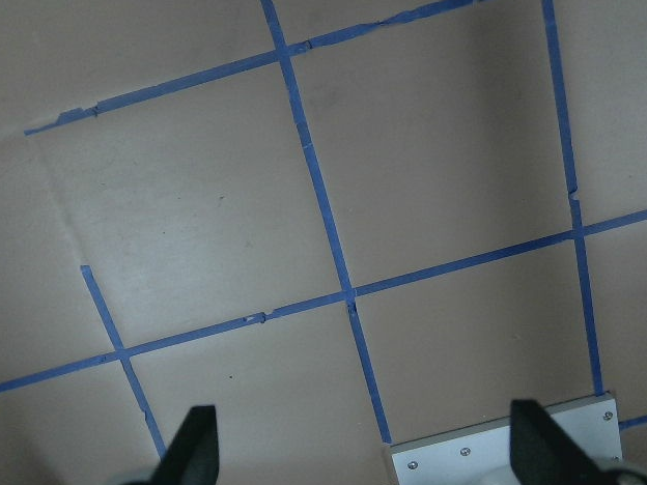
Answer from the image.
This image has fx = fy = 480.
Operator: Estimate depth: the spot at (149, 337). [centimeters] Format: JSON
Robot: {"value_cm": 50.5}
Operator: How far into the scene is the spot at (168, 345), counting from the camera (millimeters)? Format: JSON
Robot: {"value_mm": 508}
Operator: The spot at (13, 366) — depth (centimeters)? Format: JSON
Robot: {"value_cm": 51.2}
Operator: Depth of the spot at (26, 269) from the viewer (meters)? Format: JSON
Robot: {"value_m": 0.484}
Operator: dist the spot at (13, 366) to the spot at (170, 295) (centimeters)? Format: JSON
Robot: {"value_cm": 19.1}
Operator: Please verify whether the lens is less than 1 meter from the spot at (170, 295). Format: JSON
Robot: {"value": true}
